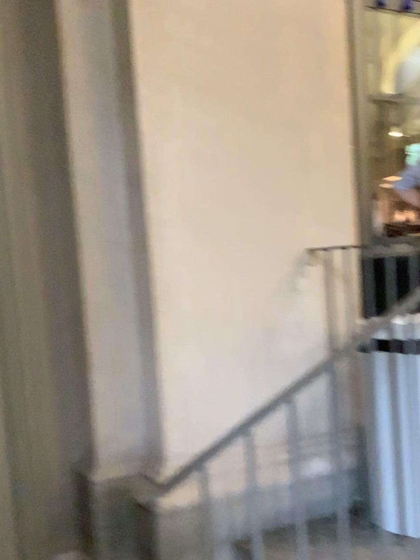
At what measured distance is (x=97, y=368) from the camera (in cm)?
249

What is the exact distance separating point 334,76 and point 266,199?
57cm

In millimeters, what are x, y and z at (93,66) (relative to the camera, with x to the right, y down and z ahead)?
(-398, -730, 2456)

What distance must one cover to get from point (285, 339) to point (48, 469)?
990 millimetres

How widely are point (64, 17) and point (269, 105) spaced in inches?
30.3

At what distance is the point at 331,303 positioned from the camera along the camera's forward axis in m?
2.75

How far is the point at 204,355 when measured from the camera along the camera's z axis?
96.8 inches

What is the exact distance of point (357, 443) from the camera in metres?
2.57

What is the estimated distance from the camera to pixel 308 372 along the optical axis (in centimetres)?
262

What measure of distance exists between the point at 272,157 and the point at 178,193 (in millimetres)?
409

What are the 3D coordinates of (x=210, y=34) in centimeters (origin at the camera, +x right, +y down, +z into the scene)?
(0, -85, 247)

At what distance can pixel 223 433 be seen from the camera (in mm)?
2474

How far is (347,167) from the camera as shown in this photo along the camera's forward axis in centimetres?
276

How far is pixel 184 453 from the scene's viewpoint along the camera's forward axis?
7.84ft

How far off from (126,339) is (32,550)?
2.69 ft

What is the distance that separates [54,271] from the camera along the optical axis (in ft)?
8.46

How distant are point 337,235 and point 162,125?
0.85 meters

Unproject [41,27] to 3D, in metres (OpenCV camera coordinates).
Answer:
(-0.59, -0.89, 2.54)
